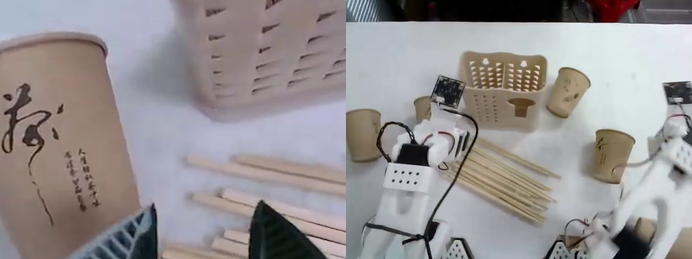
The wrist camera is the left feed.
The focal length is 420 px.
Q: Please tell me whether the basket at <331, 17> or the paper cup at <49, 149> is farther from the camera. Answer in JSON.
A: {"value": "paper cup"}
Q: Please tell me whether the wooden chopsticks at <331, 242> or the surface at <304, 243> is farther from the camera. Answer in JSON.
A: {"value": "wooden chopsticks at <331, 242>"}
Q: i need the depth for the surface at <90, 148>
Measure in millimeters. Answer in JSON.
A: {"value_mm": 162}
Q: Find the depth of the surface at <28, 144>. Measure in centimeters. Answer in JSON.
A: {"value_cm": 15.4}
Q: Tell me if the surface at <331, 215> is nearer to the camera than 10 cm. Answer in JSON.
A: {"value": false}
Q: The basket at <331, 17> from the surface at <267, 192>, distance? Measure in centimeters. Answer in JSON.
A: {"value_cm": 10.6}
